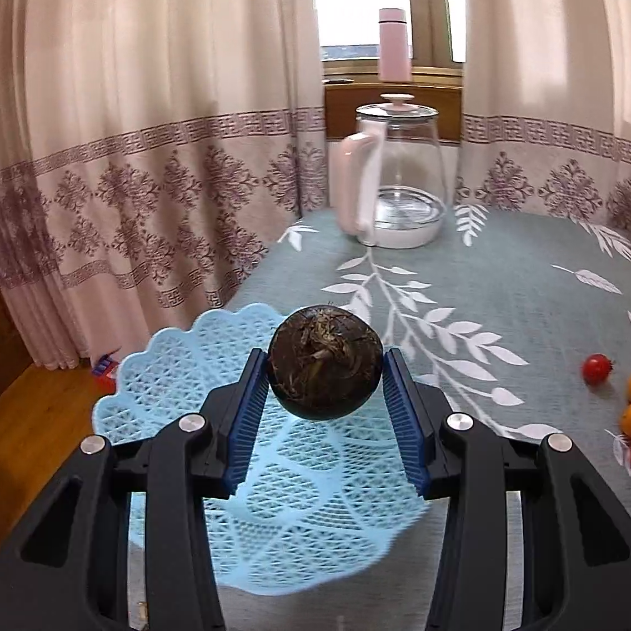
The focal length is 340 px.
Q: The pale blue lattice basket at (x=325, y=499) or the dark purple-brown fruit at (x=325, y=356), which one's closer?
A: The dark purple-brown fruit is in front.
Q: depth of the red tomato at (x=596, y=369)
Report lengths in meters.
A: Approximately 0.23 meters.
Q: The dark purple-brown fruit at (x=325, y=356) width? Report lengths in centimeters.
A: Close to 4 centimeters.
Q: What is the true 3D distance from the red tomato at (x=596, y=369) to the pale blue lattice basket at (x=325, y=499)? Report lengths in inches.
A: Estimated: 10 inches.
